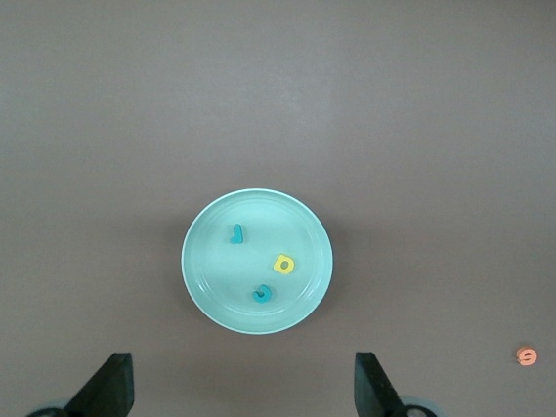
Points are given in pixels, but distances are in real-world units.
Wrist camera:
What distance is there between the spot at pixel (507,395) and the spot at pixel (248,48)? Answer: Approximately 615 mm
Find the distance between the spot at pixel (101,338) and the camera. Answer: Approximately 528 mm
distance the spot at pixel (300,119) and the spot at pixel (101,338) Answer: Approximately 413 mm
